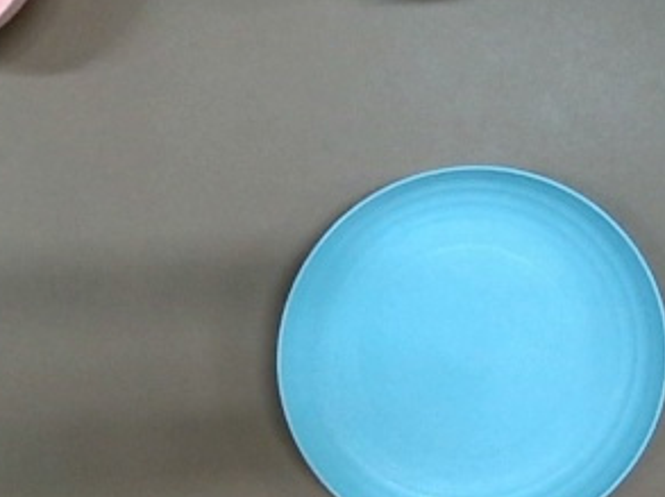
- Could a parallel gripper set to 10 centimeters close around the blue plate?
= No
